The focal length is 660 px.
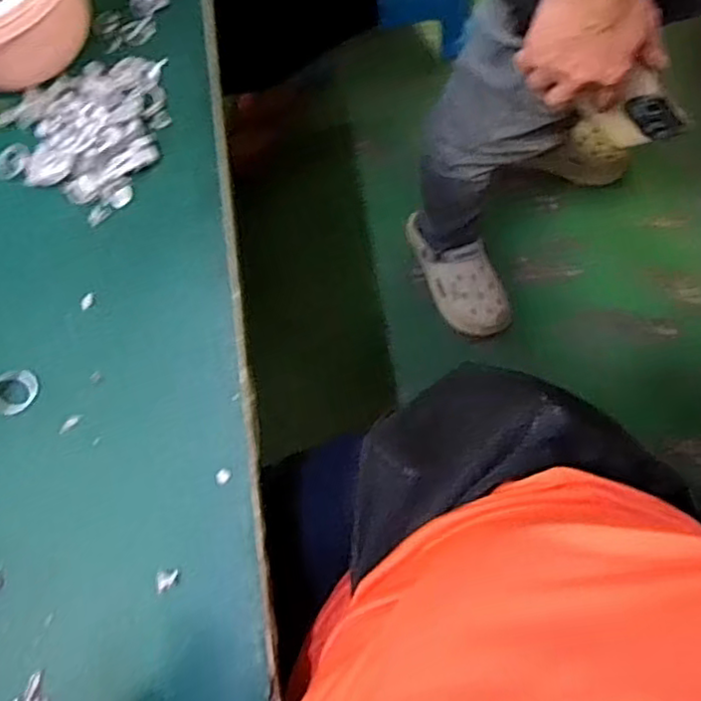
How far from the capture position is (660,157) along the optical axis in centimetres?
119.5

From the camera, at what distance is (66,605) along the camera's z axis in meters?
0.417

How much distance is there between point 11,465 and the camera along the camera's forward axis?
0.434 metres

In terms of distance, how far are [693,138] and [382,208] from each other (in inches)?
23.88

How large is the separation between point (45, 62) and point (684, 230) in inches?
44.53

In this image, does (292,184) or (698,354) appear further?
(292,184)

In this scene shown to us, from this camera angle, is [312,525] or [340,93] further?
[340,93]

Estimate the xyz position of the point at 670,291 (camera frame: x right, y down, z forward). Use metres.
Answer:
(0.584, -0.108, 1.168)

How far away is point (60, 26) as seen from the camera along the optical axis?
17.74 inches

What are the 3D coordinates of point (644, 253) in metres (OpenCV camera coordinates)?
(0.555, -0.184, 1.202)

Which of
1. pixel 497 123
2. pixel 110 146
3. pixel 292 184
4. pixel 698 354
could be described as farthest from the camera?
pixel 292 184

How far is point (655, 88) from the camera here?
53.0 centimetres

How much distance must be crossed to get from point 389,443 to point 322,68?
960 mm

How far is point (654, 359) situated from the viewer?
1161mm

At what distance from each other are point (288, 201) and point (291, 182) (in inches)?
1.49

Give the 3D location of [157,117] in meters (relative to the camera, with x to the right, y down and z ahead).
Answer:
(-0.142, -0.172, 0.480)

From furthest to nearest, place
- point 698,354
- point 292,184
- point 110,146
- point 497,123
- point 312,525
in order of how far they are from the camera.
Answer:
point 292,184 > point 698,354 > point 497,123 > point 312,525 > point 110,146

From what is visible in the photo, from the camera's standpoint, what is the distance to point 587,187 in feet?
3.975

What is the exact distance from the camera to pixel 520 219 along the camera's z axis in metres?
1.199

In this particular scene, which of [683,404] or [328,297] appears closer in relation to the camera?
[683,404]

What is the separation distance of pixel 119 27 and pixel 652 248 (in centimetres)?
103.2

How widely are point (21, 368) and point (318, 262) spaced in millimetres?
899

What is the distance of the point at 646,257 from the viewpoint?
1203 mm
